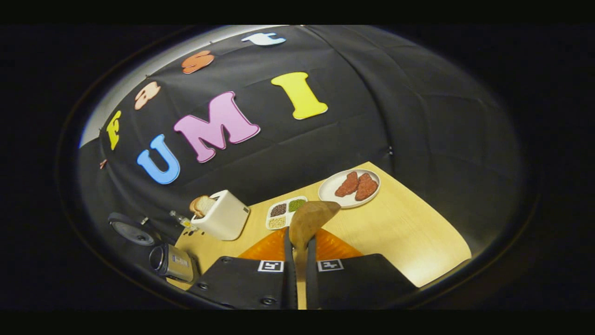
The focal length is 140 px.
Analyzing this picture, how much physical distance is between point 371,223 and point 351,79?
0.680 metres

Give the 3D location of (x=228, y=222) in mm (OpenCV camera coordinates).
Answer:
(-250, 178, 433)

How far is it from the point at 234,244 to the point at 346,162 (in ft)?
2.165

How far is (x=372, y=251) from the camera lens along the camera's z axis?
21.9cm

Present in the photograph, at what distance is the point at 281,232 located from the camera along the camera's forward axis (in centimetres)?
12.8

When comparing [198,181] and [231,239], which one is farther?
[198,181]

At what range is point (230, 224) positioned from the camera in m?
0.439

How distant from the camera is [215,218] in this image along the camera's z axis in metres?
0.389

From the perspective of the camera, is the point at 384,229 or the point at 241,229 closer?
the point at 384,229

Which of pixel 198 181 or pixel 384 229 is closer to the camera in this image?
pixel 384 229

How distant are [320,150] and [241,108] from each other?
416 millimetres

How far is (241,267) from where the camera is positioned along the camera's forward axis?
2.38 inches

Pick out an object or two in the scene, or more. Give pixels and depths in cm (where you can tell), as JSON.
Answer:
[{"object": "plate", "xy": [349, 186]}, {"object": "wooden spoon", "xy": [310, 218], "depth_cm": 11.2}, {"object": "pale wood table", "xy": [409, 237]}]

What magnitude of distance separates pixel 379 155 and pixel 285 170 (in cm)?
53.3

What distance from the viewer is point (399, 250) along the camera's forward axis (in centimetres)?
18.2

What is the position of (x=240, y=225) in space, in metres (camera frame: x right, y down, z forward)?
(-0.224, 0.207, 0.483)

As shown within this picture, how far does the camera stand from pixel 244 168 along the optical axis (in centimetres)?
62.3

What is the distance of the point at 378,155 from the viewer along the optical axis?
69.1 centimetres
